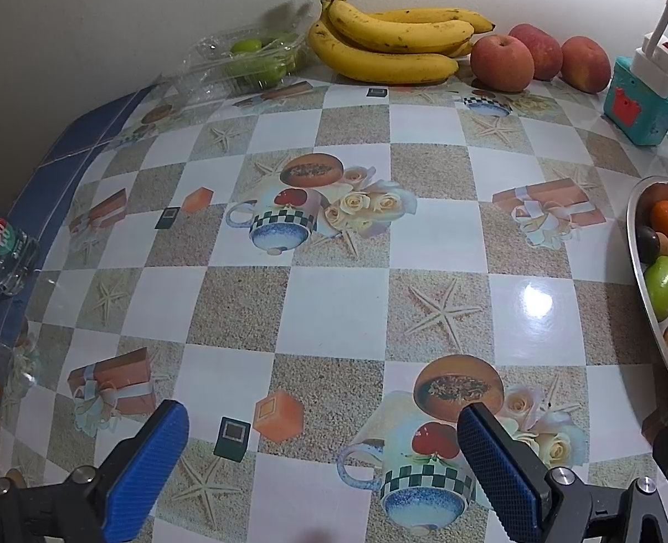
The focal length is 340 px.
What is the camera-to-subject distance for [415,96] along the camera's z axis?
315mm

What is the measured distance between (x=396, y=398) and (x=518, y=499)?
12.0 centimetres

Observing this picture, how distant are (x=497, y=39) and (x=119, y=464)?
0.45m

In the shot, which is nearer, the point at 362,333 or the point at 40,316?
the point at 362,333

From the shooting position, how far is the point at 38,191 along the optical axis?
398 mm

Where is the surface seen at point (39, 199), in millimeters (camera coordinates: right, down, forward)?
(-464, -130, 382)

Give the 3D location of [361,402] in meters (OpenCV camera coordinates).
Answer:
(0.016, 0.073, 0.181)

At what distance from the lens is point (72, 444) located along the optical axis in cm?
18.5

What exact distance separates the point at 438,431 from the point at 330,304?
0.335 feet

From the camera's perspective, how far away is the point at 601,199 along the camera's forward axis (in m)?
0.23

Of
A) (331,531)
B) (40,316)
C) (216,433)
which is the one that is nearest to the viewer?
(331,531)

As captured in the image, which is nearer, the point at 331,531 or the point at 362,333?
the point at 331,531

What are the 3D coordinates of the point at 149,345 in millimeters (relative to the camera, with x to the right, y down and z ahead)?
(-135, 52, 219)

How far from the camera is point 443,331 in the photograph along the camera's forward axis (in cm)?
19.5

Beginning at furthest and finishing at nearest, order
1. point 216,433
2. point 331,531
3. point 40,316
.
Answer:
point 40,316 > point 216,433 > point 331,531

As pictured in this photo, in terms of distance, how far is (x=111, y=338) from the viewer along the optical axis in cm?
22.8

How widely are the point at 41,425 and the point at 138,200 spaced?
242 mm

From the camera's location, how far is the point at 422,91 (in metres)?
0.32

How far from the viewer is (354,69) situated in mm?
327

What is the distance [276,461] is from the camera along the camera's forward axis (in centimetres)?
16.8

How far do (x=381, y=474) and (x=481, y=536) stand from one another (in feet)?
0.23

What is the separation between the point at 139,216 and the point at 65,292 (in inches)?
4.37

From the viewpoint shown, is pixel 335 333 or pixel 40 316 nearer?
pixel 335 333
